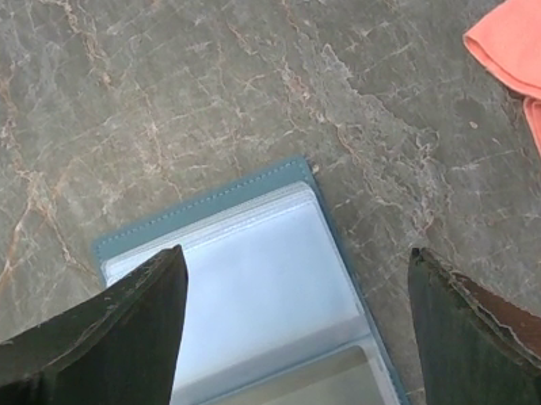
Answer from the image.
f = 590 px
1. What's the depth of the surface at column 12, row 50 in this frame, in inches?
11.4
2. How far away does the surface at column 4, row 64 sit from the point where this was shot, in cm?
28.9
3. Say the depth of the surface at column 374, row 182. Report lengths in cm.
26.1
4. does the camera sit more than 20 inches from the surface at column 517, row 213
No
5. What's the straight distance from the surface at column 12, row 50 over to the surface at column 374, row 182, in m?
0.186
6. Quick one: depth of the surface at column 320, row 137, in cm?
26.7
